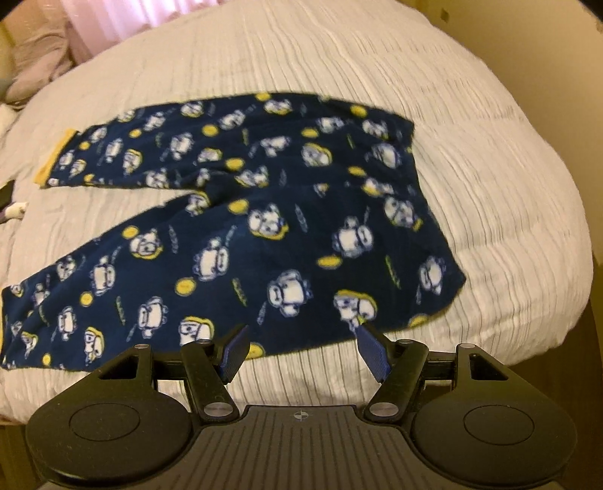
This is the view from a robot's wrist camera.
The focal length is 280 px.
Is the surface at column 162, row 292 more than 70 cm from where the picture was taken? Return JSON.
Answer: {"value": false}
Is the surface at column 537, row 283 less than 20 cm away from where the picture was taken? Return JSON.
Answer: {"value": false}
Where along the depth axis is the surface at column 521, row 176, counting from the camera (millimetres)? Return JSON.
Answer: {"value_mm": 407}
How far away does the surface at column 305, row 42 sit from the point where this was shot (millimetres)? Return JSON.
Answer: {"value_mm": 602}
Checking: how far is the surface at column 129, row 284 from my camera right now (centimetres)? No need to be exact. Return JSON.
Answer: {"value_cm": 37}
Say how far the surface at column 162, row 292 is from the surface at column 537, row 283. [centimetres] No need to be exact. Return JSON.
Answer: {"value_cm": 57}
